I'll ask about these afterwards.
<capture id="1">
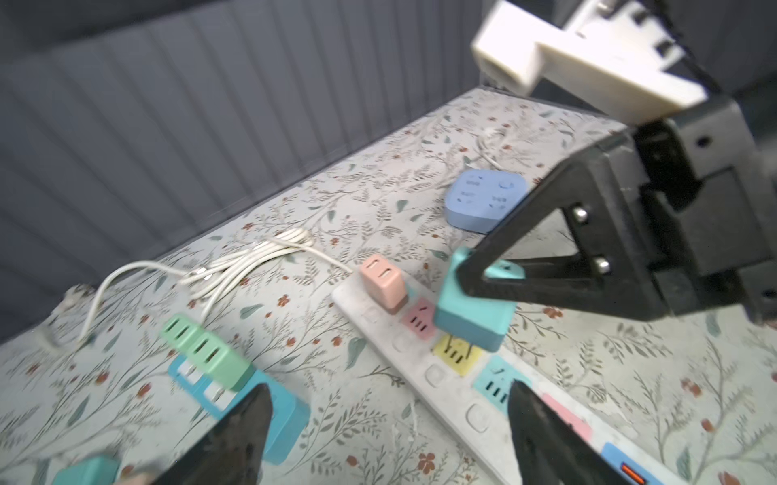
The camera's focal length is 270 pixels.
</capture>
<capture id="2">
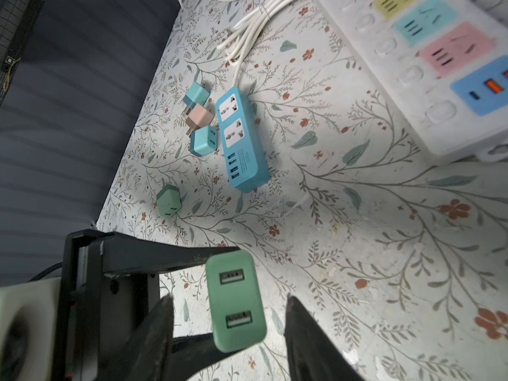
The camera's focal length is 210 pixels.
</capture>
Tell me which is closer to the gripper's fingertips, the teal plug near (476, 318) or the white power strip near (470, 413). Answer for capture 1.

The teal plug.

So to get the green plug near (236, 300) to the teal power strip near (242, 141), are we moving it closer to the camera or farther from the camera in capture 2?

Farther.

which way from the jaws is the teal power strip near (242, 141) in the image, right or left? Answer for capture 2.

Right.

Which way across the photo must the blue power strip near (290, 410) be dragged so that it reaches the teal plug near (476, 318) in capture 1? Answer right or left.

Right.

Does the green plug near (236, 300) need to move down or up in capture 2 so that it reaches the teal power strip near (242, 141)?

Up.

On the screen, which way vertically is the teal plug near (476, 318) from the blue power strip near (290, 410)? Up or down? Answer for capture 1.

Up.

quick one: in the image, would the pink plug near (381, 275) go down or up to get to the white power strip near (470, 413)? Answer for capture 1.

Down.

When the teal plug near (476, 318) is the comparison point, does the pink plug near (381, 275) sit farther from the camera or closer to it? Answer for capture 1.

Farther.

